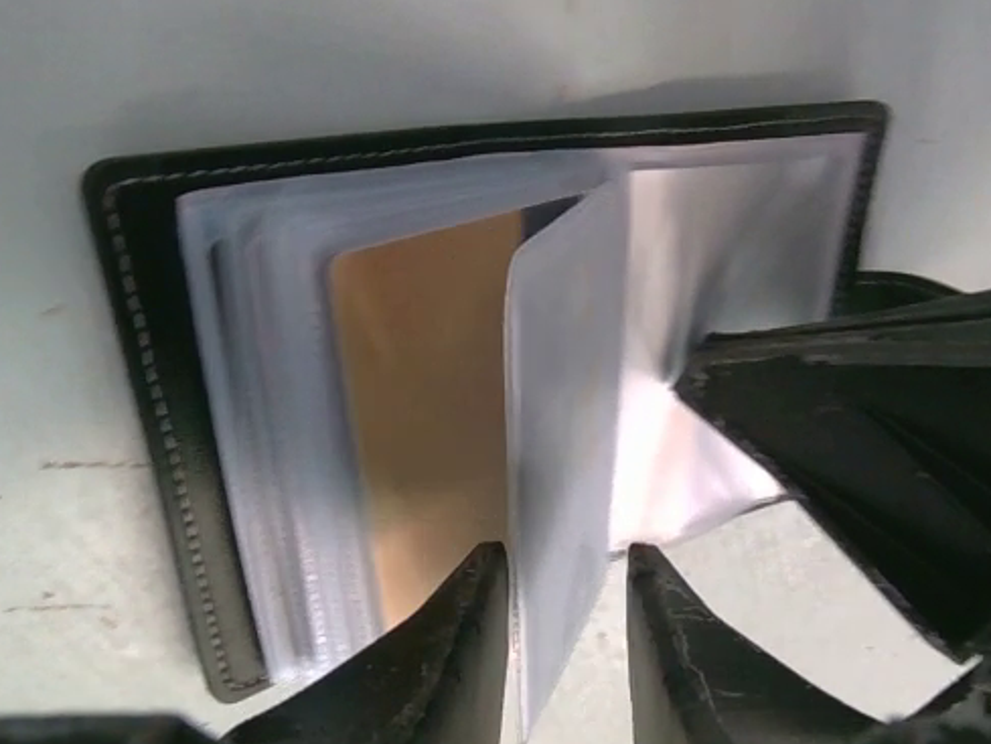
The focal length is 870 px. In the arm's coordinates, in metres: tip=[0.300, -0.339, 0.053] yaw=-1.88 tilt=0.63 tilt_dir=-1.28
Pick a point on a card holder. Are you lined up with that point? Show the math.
Card holder: at (146, 333)
Where the gripper would land if lowered straight down: (518, 513)
Gap right in the picture ≈ -0.053 m
Gap up in the picture ≈ 0.041 m
Picture right, in the arm's axes = (cos(yaw), sin(yaw)) = (cos(-1.88), sin(-1.88)) = (-0.304, -0.953)
Picture up, in the arm's axes = (-sin(yaw), cos(yaw)) = (0.953, -0.304)
Move = gap right · picture right + gap up · picture up = -0.053 · (-0.304, -0.953) + 0.041 · (0.953, -0.304) = (0.055, 0.038) m
New position = tip + move = (0.300, -0.339) + (0.055, 0.038) = (0.355, -0.301) m
Length of the move = √(0.055² + 0.038²) = 0.067 m
Lined up (within 0.02 m)? 0.067 ≥ 0.02, so no
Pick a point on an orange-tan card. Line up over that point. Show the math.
Orange-tan card: at (420, 424)
Where the gripper would land if lowered straight down: (518, 513)
Gap right in the picture ≈ -0.016 m
Gap up in the picture ≈ 0.021 m
Picture right, in the arm's axes = (cos(yaw), sin(yaw)) = (cos(-1.88), sin(-1.88)) = (-0.304, -0.953)
Picture up, in the arm's axes = (-sin(yaw), cos(yaw)) = (0.953, -0.304)
Move = gap right · picture right + gap up · picture up = -0.016 · (-0.304, -0.953) + 0.021 · (0.953, -0.304) = (0.025, 0.009) m
New position = tip + move = (0.300, -0.339) + (0.025, 0.009) = (0.325, -0.330) m
Length of the move = √(0.025² + 0.009²) = 0.027 m
Lined up before the move (within 0.02 m)? 0.027 ≥ 0.02, so no
